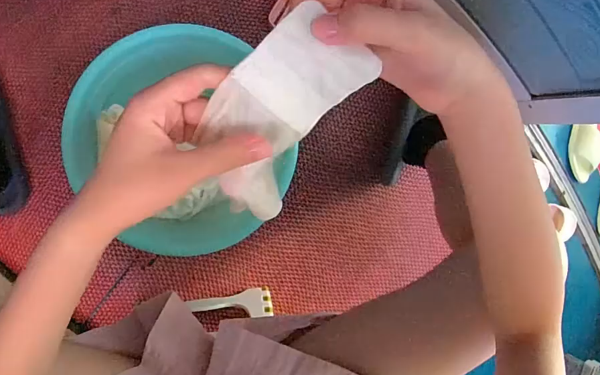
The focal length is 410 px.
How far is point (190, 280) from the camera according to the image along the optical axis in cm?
69.3

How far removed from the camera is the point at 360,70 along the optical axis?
0.21 metres

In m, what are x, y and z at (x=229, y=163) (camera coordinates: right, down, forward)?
(-0.037, -0.013, 0.220)

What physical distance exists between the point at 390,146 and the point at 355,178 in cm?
8.9

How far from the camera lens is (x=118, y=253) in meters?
0.66

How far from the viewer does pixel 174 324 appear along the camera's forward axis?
45.0cm

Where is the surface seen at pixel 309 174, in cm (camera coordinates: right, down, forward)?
(1.6, -2.3, 71.5)

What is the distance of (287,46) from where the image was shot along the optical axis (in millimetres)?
205

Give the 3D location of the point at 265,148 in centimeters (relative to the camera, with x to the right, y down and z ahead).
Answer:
(-1.8, -2.1, 22.3)

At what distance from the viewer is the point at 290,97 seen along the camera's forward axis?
0.734 feet

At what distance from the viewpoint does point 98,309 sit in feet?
2.10

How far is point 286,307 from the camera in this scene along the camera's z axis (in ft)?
2.50

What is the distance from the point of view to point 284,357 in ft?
1.33
